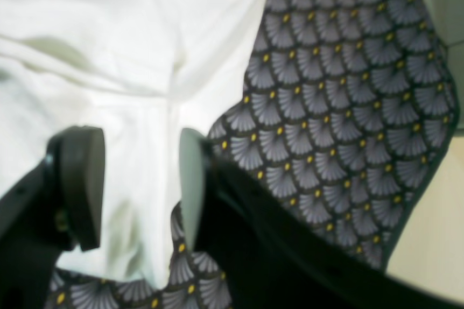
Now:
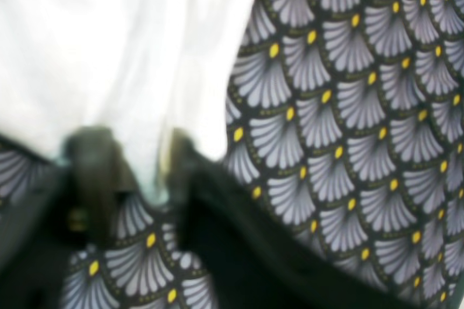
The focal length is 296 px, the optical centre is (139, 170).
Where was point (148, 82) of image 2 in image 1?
[125, 218]
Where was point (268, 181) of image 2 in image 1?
[200, 280]
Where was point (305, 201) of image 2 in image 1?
[225, 294]
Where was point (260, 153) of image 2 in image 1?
[195, 261]
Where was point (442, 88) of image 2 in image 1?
[318, 218]
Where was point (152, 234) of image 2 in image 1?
out of view
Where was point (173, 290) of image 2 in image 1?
out of view
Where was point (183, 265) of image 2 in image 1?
out of view
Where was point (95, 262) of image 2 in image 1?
out of view
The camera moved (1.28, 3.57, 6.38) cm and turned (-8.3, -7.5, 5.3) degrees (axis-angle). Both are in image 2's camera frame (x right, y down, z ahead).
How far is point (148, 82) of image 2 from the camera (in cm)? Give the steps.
Match in image 1: (125, 218)
Lens distortion: small
Without the rotation = (125, 218) rotated by (8.3, 7.5, -5.3) degrees = (166, 174)
Parallax in y = 174 - 82 = 92 px
Pixels from centre = 174 - 170 = 4 px
Depth = (focal length * move down - pixels from centre * move ahead) / parallax = (296 * 3.57 - 4 * 6.38) / 92 = (1056.72 - 25.52) / 92 = 1031.2 / 92 = 11.2 cm
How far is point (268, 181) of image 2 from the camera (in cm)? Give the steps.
Match in image 1: (200, 280)
Lens distortion: small
Without the rotation = (200, 280) rotated by (8.3, 7.5, -5.3) degrees = (246, 229)
Parallax in y = 229 - 181 = 48 px
Pixels from centre = 229 - 170 = 59 px
Depth = (focal length * move down - pixels from centre * move ahead) / parallax = (296 * 3.57 - 59 * 6.38) / 48 = (1056.72 - 376.42) / 48 = 680.3 / 48 = 14.2 cm
